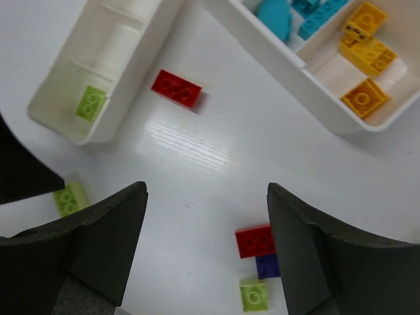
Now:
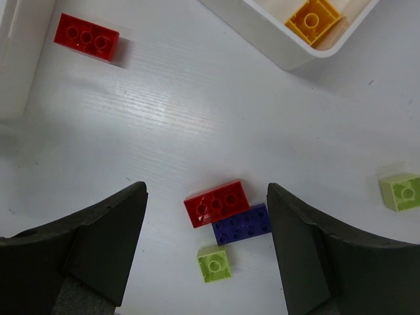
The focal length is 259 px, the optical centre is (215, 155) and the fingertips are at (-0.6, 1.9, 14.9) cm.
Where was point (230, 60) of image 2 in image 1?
[286, 119]
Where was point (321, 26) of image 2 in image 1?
[370, 104]
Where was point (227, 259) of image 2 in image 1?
[266, 293]
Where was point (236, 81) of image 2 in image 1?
[290, 136]
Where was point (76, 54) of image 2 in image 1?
[164, 100]
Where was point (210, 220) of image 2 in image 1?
[255, 254]
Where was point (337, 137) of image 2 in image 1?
[375, 197]
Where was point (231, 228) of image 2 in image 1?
[273, 265]
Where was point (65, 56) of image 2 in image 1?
[155, 100]
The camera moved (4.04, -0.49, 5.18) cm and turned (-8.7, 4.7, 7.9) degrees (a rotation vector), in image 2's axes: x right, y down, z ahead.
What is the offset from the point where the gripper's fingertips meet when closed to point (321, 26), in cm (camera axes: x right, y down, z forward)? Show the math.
Same point in image 1: (370, 104)
Lens distortion: small
Corrected for the turn = (370, 104) rotated by (8.7, -4.7, -7.9) degrees = (338, 45)
Disparity in y = 45 - 26 = 19 px
Pixels from centre = 45 - 155 = -110 px
Depth = (focal length × move down - pixels from centre × move ahead) / disparity = (259 × (-0.49) - (-110) × 5.18) / 19 = (-126.91 - (-569.8)) / 19 = 442.89 / 19 = 23.3 cm
Right of the camera ≈ 9.6 cm
Down from the camera ≈ -11.8 cm
Offset = (right, down, depth) - fingertips = (9.6, -11.8, 23.3) - (-0.6, 1.9, 14.9) = (10.2, -13.7, 8.4) cm
Between the fingers? no
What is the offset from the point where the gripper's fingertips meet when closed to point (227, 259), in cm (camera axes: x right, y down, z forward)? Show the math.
Same point in image 1: (266, 293)
Lens distortion: small
Corrected for the turn = (266, 293) rotated by (8.7, -4.7, -7.9) degrees = (256, 238)
Disparity in x = 256 - 227 = 29 px
Pixels from centre = 256 - 215 = 41 px
Depth = (focal length × move right - pixels from centre × move ahead) / disparity = (259 × 4.04 - 41 × 5.18) / 29 = (1046.36 - 212.38) / 29 = 833.98 / 29 = 28.8 cm
Right of the camera = (x - centre x) × depth / focal length = (227 - 215) × 28.8 / 259 = 1.3 cm
Down from the camera = (y - centre y) × depth / focal length = (259 - 155) × 28.8 / 259 = 11.6 cm
Offset = (right, down, depth) - fingertips = (1.3, 11.6, 28.8) - (-0.6, 1.9, 14.9) = (1.9, 9.7, 13.9) cm
Between the fingers? no
